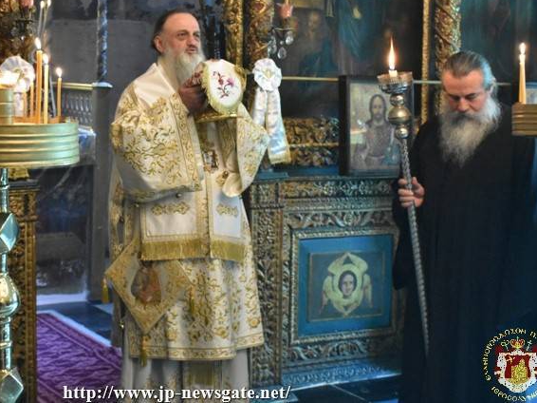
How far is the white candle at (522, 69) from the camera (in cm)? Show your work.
Endpoints: (522, 42), (522, 104)
True size ≈ 20.1 cm
Apparent size = 104 − 42 = 62 px
Focal length ≈ 850 px
Distance = focal length × true size / apparent size = 850 × 20.1 / 62 = 275.6 cm
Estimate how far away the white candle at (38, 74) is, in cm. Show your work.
Endpoints: (39, 38), (38, 121)
True size ≈ 18.6 cm
Apparent size = √((39 − 38)² + (121 − 38)²) = 83 px
Distance = focal length × true size / apparent size = 850 × 18.6 / 83 = 190.5 cm
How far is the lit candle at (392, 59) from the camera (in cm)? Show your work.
Endpoints: (391, 37), (394, 76)
True size ≈ 15.9 cm
Apparent size = √((394 − 391)² + (76 − 37)²) = 39 px
Distance = focal length × true size / apparent size = 850 × 15.9 / 39 = 346.5 cm
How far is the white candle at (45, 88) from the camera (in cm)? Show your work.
Endpoints: (46, 61), (45, 123)
True size ≈ 14.0 cm
Apparent size = √((46 − 45)² + (123 − 61)²) = 62 px
Distance = focal length × true size / apparent size = 850 × 14.0 / 62 = 191.9 cm
